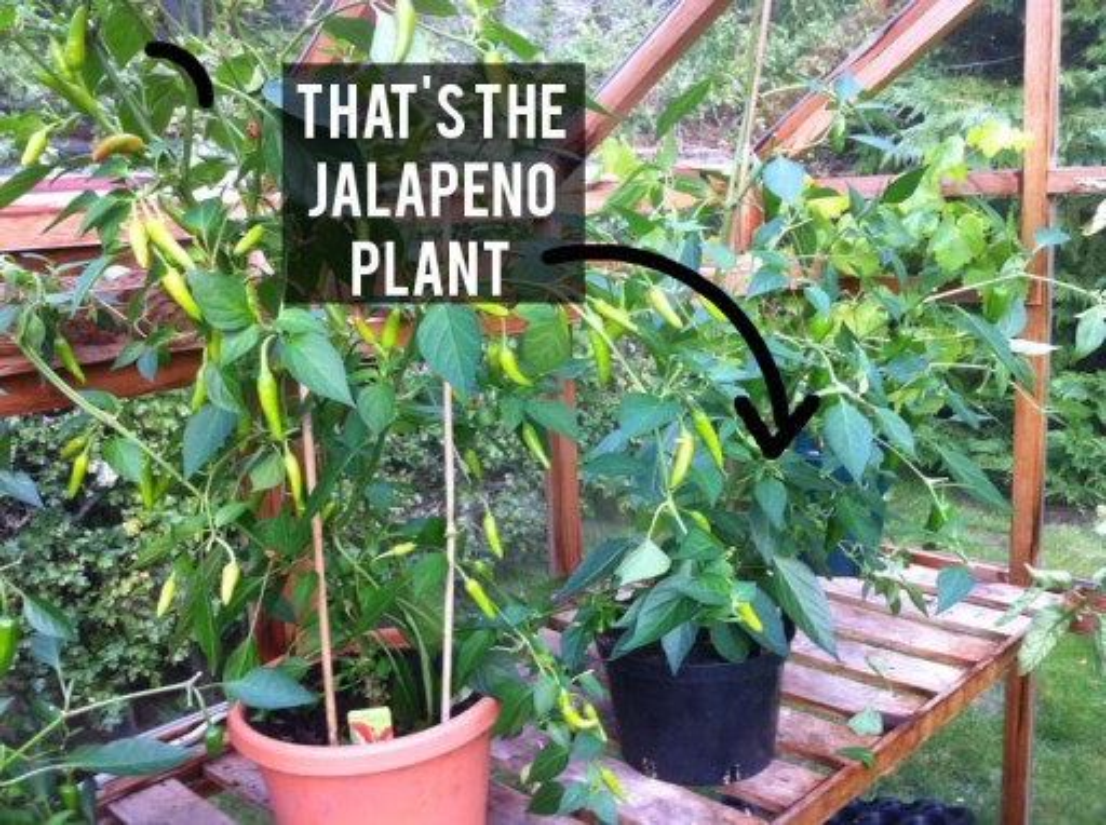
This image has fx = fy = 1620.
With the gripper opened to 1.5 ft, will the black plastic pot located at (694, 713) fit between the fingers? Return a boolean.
true
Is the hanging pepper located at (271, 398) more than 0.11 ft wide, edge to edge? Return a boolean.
false
